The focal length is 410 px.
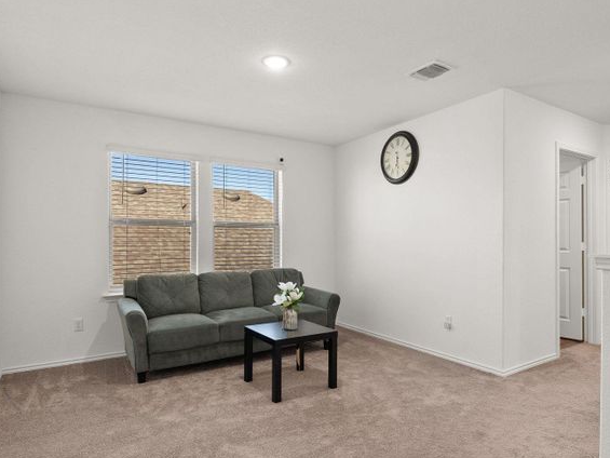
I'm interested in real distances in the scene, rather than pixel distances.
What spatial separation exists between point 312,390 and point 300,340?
0.44 meters

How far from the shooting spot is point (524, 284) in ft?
12.5

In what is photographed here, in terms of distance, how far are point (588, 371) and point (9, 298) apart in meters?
5.46

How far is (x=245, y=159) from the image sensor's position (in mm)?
5262

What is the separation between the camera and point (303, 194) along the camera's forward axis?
5.75 metres

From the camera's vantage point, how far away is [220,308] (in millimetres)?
4610

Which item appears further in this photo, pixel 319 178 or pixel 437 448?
pixel 319 178

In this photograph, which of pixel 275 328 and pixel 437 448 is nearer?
pixel 437 448

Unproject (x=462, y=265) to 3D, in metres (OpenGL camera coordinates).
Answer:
(1.58, -0.37, -4.04)

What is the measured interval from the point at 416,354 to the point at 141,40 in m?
3.76

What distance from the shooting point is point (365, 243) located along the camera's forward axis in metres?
5.41

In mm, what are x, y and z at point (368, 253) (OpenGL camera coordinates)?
(844, -325, -5354)

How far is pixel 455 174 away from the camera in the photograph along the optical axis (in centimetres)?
416

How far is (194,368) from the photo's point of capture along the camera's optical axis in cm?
393

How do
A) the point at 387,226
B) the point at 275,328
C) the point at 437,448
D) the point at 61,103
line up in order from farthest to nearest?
the point at 387,226
the point at 61,103
the point at 275,328
the point at 437,448

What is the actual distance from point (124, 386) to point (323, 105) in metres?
3.19

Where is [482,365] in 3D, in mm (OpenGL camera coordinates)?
(1664, -1282, -3761)

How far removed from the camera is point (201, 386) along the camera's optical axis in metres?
3.46

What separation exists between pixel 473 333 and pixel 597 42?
256 cm

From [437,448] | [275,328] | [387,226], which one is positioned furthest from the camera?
[387,226]

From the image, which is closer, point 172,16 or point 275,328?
point 172,16

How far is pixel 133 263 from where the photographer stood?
460 centimetres

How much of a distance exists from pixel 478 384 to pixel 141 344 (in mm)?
2874
